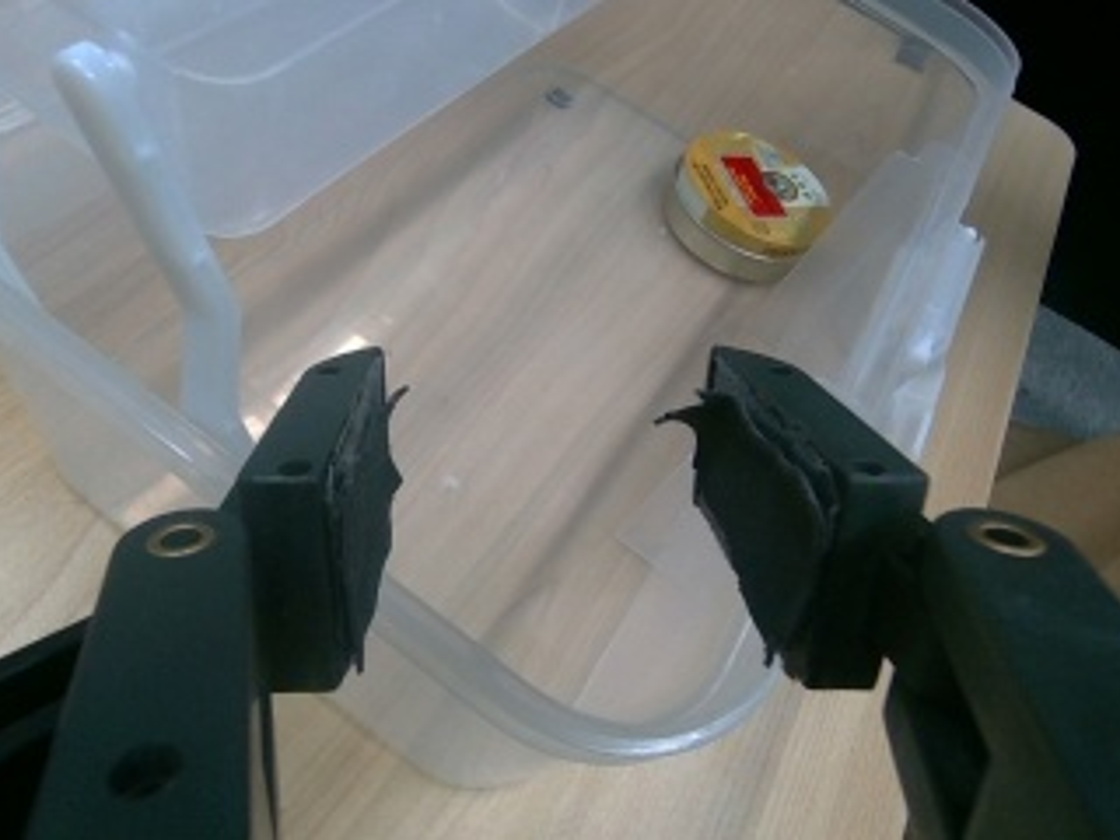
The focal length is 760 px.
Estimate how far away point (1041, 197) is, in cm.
42.9
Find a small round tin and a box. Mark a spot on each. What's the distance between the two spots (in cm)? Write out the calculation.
Small round tin: at (743, 201), depth ≈ 31.6 cm
Box: at (449, 236), depth ≈ 30.2 cm
Gap across the image ≈ 12.3 cm
Depth gap = 31.6 - 30.2 = 1.4 cm
Total distance = √(gap across the image² + depth gap²) = √(12.3² + 1.4²) = 12.4 cm
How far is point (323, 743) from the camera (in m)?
0.198
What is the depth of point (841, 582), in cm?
8.1
